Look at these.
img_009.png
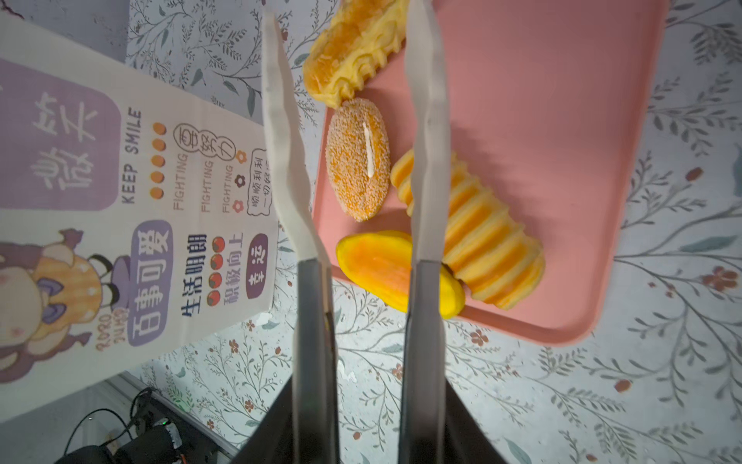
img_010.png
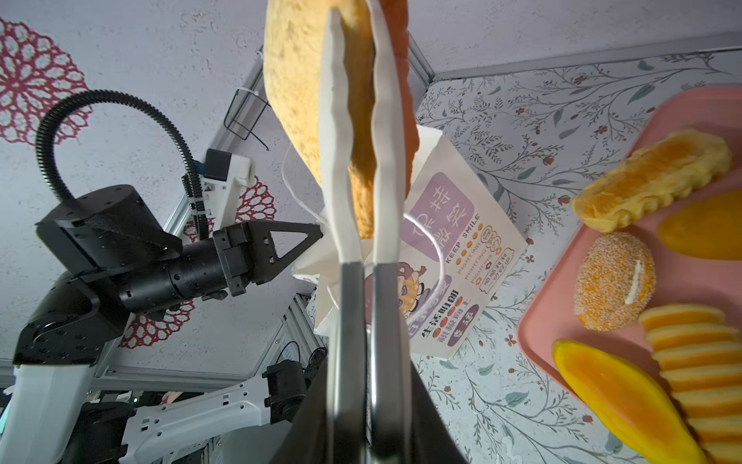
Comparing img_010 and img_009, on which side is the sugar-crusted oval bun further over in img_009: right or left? left
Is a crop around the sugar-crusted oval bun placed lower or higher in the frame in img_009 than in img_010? higher
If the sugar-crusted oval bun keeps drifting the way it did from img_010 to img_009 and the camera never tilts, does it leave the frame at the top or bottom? top
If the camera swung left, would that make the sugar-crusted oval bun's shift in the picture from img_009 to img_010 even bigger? yes
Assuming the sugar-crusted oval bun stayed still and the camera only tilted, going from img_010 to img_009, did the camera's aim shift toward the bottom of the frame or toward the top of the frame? toward the bottom of the frame
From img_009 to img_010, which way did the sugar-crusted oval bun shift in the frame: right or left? right
